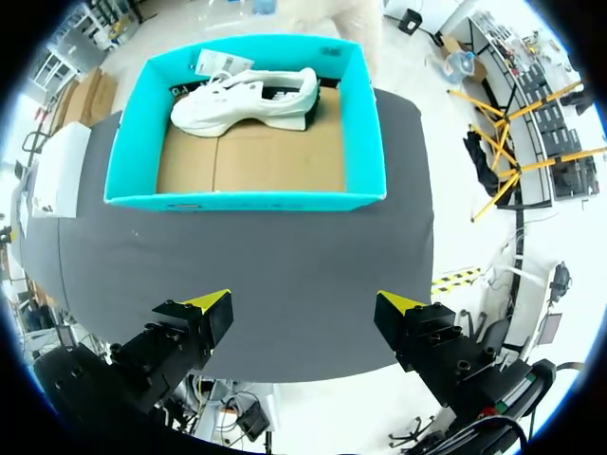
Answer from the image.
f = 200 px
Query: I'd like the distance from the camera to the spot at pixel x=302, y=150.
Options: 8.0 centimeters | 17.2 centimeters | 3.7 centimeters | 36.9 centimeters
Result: 36.9 centimeters
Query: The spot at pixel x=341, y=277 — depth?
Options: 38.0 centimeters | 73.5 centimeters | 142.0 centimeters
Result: 38.0 centimeters
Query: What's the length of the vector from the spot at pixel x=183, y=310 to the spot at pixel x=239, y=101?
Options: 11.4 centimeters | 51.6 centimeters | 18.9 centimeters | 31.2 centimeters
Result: 31.2 centimeters
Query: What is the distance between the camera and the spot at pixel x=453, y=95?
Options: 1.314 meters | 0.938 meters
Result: 1.314 meters
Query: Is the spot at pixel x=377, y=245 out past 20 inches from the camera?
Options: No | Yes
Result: No
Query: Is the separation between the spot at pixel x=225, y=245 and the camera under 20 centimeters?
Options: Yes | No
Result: No
